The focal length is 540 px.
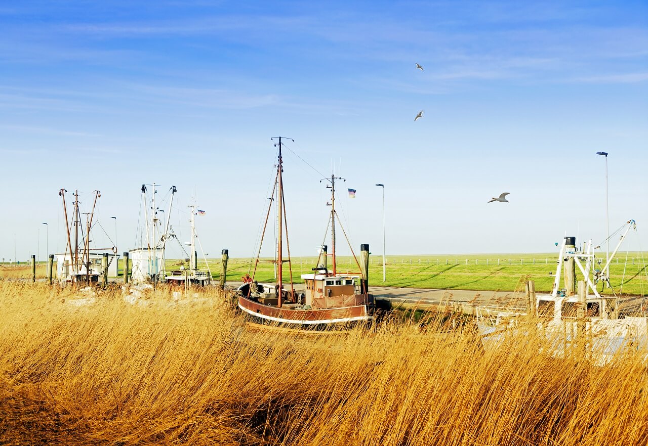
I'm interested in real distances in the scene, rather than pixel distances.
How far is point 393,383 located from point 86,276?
50323 mm

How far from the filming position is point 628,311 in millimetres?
22891

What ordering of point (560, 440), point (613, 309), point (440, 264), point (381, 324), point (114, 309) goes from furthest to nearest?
point (440, 264) → point (613, 309) → point (114, 309) → point (381, 324) → point (560, 440)

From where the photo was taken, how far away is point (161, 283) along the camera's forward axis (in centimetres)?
3828

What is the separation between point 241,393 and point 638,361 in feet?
17.0

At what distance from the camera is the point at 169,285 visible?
3544 centimetres

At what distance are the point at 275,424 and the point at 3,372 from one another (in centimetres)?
599

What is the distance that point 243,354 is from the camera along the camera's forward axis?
9352 millimetres

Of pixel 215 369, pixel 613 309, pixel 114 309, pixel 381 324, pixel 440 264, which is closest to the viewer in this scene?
pixel 215 369

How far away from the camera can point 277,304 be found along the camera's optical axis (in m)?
33.2

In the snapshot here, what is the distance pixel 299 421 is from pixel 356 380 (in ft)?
4.19

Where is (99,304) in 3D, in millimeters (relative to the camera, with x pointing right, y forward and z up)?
(-6582, 15836, -2382)

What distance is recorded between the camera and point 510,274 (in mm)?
53125

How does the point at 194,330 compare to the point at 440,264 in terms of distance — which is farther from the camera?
the point at 440,264

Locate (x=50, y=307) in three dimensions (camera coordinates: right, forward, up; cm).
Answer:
(-720, 1424, -224)

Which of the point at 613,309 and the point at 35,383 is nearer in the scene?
the point at 35,383

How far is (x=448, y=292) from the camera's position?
30.3 ft

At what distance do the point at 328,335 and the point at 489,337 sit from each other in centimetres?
427

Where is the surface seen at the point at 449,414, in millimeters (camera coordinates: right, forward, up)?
(1373, 5895, -2097)

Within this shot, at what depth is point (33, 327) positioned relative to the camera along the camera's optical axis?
1209cm

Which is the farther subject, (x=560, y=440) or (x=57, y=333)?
(x=57, y=333)

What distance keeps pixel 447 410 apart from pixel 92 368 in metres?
6.56

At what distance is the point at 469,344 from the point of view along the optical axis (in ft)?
26.1
